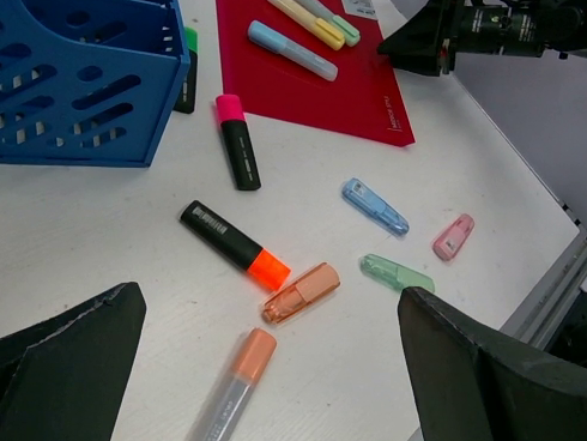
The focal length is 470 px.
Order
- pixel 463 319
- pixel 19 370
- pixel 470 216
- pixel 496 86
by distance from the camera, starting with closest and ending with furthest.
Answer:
pixel 19 370, pixel 463 319, pixel 470 216, pixel 496 86

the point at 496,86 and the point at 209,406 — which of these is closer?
the point at 209,406

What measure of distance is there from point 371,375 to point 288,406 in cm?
9.1

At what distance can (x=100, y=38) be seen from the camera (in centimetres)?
33.9

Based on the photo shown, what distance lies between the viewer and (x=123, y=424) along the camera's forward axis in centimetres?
30.7

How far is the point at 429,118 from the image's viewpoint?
0.666 metres

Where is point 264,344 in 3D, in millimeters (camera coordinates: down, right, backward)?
(97, -23, -365)

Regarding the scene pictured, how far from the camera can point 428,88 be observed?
70.4 centimetres

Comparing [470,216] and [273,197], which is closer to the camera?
[273,197]

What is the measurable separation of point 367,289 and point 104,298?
362 mm

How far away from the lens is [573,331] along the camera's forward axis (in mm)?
553

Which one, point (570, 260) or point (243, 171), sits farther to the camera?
point (570, 260)

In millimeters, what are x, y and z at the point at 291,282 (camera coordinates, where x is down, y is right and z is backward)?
(56, -2, -424)

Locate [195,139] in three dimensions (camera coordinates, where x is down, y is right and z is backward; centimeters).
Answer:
(-7.8, -9.4, -45.6)

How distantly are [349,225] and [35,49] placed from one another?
32.1 cm

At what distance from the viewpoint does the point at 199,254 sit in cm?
39.7

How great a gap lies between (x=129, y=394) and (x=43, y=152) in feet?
0.638

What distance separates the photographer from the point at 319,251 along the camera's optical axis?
1.507 ft

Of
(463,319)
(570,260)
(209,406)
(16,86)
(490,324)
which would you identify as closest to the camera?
(463,319)

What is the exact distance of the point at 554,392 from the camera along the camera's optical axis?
0.212 ft

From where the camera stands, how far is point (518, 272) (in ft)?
1.943

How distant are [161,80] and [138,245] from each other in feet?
0.426

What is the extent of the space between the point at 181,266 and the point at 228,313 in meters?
0.054
